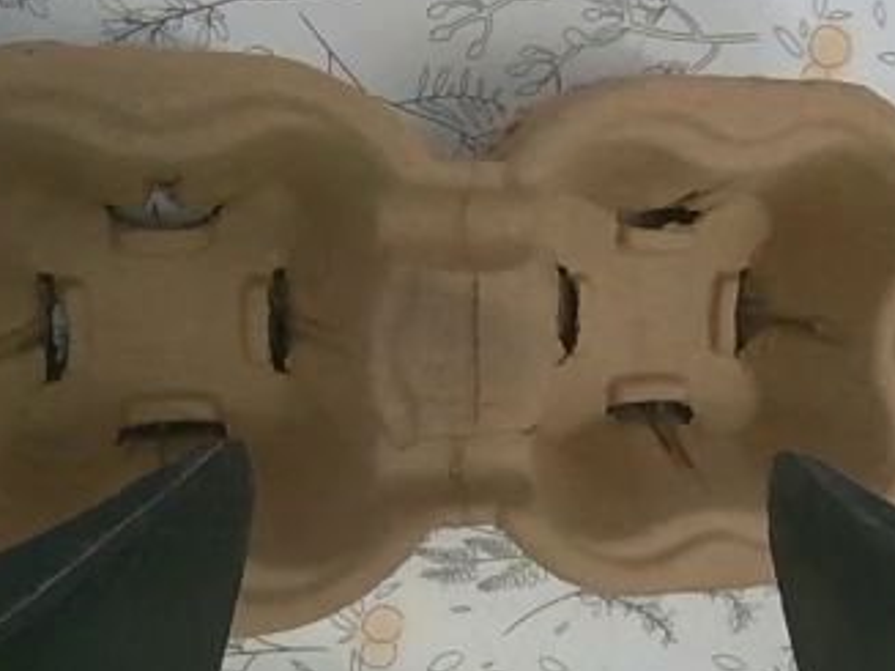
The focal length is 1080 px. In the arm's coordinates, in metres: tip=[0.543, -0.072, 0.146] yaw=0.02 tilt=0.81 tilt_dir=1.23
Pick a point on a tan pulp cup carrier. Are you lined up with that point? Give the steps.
Tan pulp cup carrier: at (422, 365)
Spot straight below the gripper: (405, 405)
Error right in the picture: about 0.003 m
Error up in the picture: about 0.007 m
Picture right, in the arm's axes = (cos(yaw), sin(yaw)) = (cos(0.02), sin(0.02)) = (1.000, 0.020)
Picture up, in the arm's axes = (-sin(yaw), cos(yaw)) = (-0.020, 1.000)
Move = error right * picture right + error up * picture up = 0.003 * (1.000, 0.020) + 0.007 * (-0.020, 1.000) = (0.003, 0.007) m
New position = tip + move = (0.543, -0.072) + (0.003, 0.007) = (0.546, -0.065) m
Length of the move = sqrt(0.003^2 + 0.007^2) = 0.008 m
Lined up (within 0.02 m)? 0.008 < 0.02, so yes
